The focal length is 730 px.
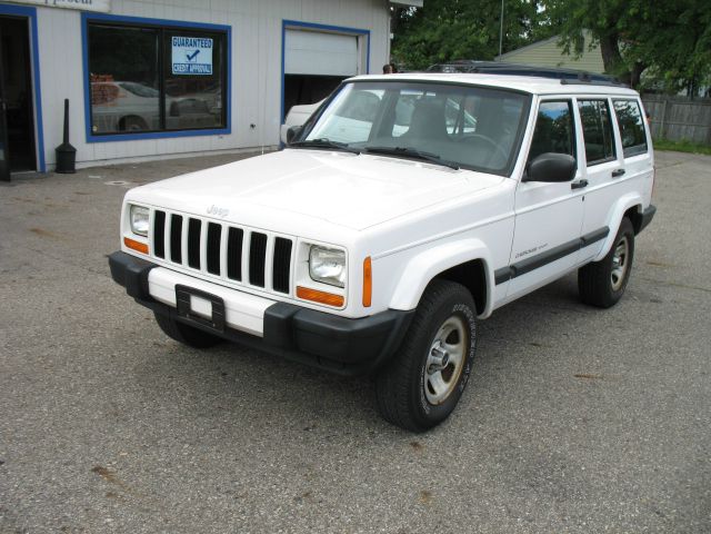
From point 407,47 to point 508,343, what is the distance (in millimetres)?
34721

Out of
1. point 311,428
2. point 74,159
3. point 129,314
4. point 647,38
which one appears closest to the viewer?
point 311,428

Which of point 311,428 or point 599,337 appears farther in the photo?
point 599,337

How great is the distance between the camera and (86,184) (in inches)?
419

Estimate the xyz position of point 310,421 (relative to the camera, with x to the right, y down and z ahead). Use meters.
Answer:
(-0.25, 0.84, 4.00)

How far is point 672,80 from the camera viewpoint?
23375 millimetres

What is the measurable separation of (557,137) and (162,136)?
9534 mm

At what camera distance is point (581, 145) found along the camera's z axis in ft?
17.1

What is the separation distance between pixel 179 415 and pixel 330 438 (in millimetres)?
844

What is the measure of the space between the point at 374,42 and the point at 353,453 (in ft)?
48.1

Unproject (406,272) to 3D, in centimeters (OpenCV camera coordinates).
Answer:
(24, 2, 355)

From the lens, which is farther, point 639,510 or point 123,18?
point 123,18

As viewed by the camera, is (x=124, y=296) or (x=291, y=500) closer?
(x=291, y=500)

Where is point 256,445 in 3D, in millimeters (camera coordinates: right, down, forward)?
(-503, 902, 3711)

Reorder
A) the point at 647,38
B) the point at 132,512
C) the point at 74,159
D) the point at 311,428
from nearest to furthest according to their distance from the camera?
the point at 132,512
the point at 311,428
the point at 74,159
the point at 647,38

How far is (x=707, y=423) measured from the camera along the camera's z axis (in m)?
4.22

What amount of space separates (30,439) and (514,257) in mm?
2876

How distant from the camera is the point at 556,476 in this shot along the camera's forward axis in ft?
11.7

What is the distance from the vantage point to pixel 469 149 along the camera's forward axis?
457 centimetres

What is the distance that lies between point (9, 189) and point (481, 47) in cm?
3041

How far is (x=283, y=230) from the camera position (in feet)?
11.3

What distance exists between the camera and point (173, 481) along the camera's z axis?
3.35 meters

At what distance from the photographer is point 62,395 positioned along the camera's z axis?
4.13 meters
